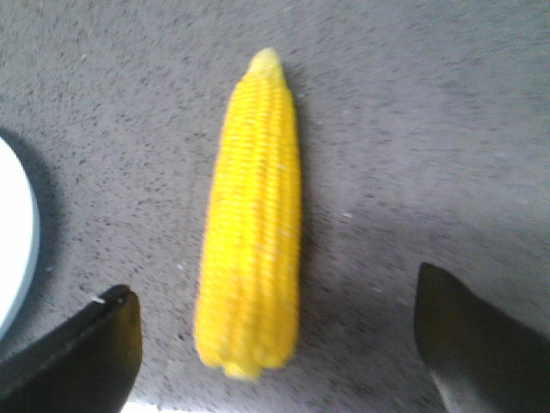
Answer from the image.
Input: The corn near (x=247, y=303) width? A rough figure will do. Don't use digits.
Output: Forty-seven millimetres.
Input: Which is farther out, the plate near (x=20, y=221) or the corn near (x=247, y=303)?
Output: The plate.
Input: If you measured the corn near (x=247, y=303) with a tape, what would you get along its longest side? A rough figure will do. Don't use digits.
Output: One hundred seventy-nine millimetres.
